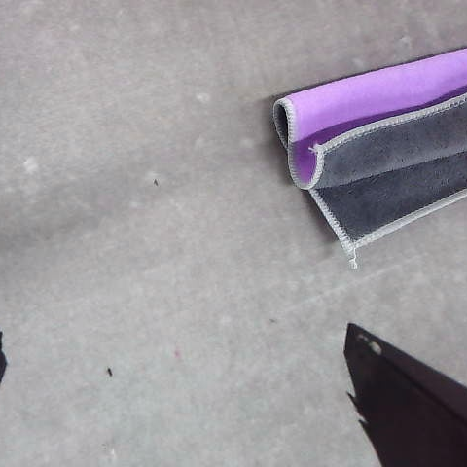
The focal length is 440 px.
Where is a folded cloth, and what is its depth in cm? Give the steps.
Position in the image: (385, 146)
Edges: (368, 72), (412, 220)
Span in pixels = sqrt((412 - 368)^2 + (220 - 72)^2) = 154 px
True span ≈ 11.0 cm
Depth = focal length * true span / span in pixels = 440 * 11.0 / 154 = 31.4 cm
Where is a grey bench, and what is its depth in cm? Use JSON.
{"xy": [92, 196], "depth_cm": 28.7}
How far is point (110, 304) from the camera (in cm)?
28.1
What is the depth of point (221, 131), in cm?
31.0
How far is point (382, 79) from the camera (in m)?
0.319
